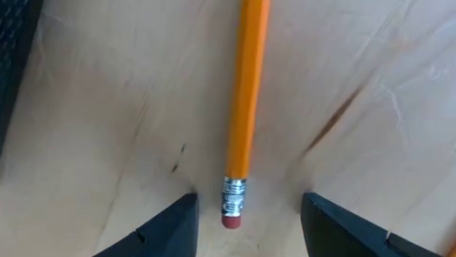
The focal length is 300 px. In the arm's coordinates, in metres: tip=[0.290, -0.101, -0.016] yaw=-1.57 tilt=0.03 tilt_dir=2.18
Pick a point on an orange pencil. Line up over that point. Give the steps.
Orange pencil: at (235, 192)
Going straight down, the gripper lands at: (241, 205)
Offset right in the picture ≈ -0.003 m
Offset up in the picture ≈ 0.009 m
Picture right, in the arm's axes = (cos(yaw), sin(yaw)) = (cos(-1.57), sin(-1.57)) = (0.001, -1.000)
Picture up, in the arm's axes = (-sin(yaw), cos(yaw)) = (1.000, 0.001)
Move = offset right × picture right + offset up × picture up = -0.003 × (0.001, -1.000) + 0.009 × (1.000, 0.001) = (0.009, 0.003) m
Goal = tip + move = (0.290, -0.101) + (0.009, 0.003) = (0.299, -0.098) m
Distance to move = √(0.009² + 0.003²) = 0.009 m
Lined up before moving (within 0.02 m)? 0.009 < 0.02, so yes
